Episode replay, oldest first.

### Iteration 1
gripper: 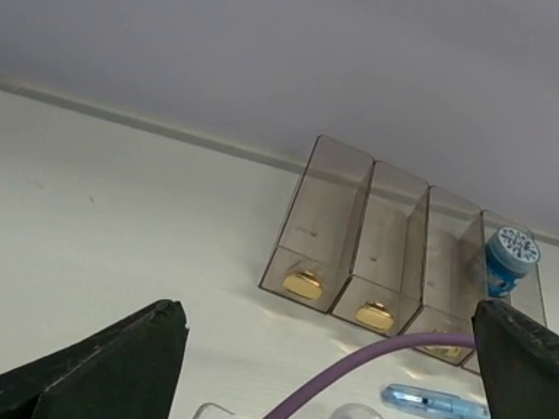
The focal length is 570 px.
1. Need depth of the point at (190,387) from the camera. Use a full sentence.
The picture puts the point at (190,387) at a depth of 48.6 centimetres.

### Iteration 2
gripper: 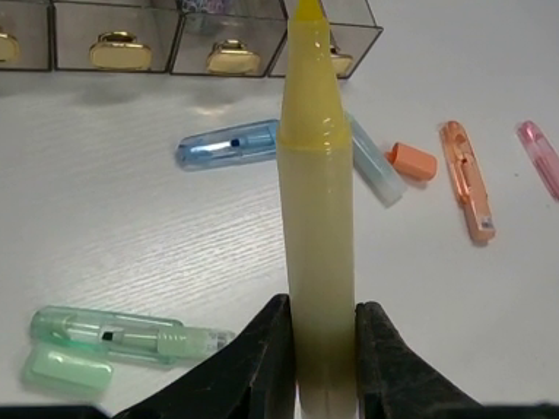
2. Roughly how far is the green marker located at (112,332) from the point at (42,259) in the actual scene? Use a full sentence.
The Euclidean distance from the green marker located at (112,332) to the point at (42,259) measures 6.2 centimetres.
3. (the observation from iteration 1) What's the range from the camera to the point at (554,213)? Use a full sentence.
The point at (554,213) appears at a camera distance of 83.7 centimetres.
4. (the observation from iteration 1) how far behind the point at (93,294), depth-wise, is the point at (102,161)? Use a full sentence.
The range offset of the point at (102,161) beyond the point at (93,294) is 12.8 centimetres.
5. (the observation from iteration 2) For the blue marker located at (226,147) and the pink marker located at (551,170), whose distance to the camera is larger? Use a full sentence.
Looking at the blue marker located at (226,147) and the pink marker located at (551,170), the one further back is the pink marker.
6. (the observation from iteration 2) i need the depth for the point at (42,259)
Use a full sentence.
The range from the camera to the point at (42,259) is 36.3 centimetres.
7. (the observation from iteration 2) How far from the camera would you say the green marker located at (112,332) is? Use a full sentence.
The depth of the green marker located at (112,332) is 35.0 centimetres.
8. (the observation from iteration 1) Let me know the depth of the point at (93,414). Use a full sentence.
The distance from the camera to the point at (93,414) is 10.1 centimetres.
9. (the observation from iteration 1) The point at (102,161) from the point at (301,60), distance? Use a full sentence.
The point at (102,161) and the point at (301,60) sit about 25.4 centimetres from each other.
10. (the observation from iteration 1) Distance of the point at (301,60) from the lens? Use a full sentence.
The distance from the camera to the point at (301,60) comes out to 69.4 centimetres.
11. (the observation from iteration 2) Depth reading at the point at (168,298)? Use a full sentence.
The distance between the lens and the point at (168,298) is 37.6 centimetres.
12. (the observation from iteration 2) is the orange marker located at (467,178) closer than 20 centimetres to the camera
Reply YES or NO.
NO
